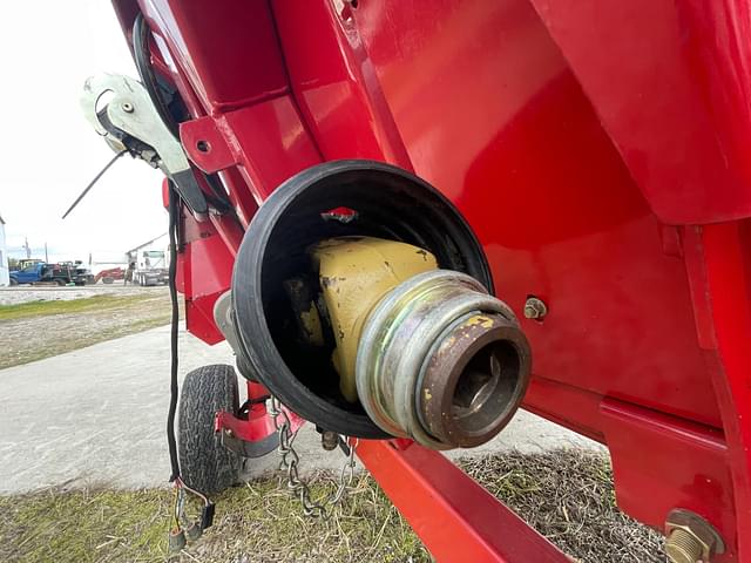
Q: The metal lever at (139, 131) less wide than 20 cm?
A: yes
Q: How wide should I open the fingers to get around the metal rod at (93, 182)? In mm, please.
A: approximately 7 mm
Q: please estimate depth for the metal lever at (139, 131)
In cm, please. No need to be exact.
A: approximately 90 cm
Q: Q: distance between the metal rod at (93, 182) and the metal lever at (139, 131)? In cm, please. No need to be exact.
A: approximately 16 cm
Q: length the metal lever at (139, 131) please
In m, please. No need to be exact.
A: approximately 0.33 m
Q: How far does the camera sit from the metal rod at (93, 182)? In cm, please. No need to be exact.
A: approximately 96 cm
